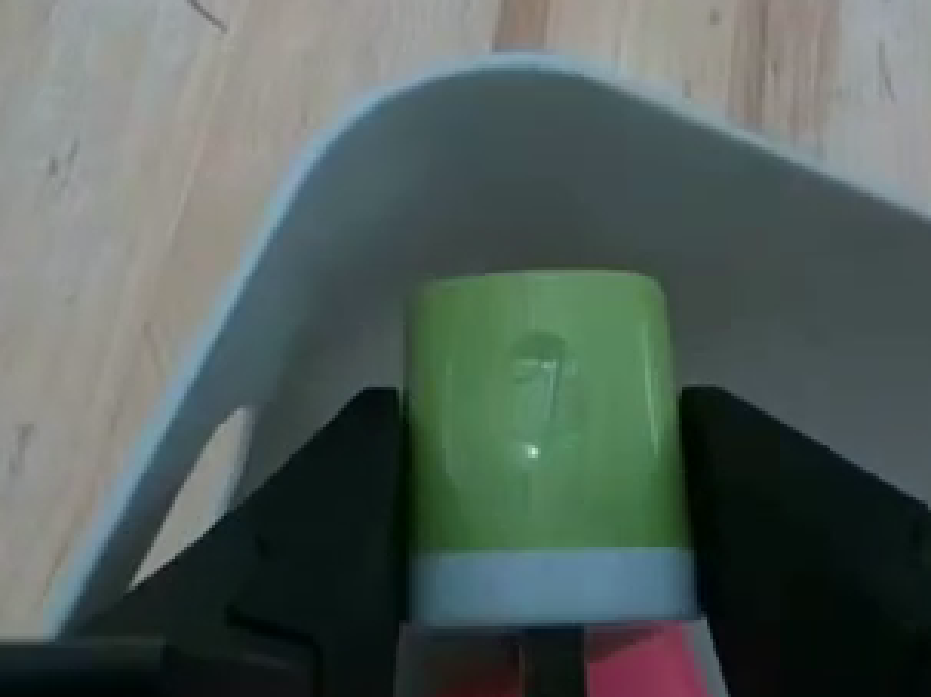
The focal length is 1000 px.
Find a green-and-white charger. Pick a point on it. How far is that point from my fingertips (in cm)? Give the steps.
Where the fingertips would meet: pixel (536, 425), depth ≈ 11.0 cm
Green-and-white charger: pixel (536, 440), depth ≈ 9.0 cm
Forward = object depth - fingertip depth = 9.0 - 11.0 = -2.0 cm
Right of the fingertips ≈ -0.2 cm
Down from the fingertips ≈ -0.2 cm
Straight-line distance = √(forward² + right² + down²) = √((-2.0)² + (-0.2)² + (-0.2)²) = 2.0 cm
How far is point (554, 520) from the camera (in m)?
0.088
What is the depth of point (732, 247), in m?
0.108
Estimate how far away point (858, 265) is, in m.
0.104
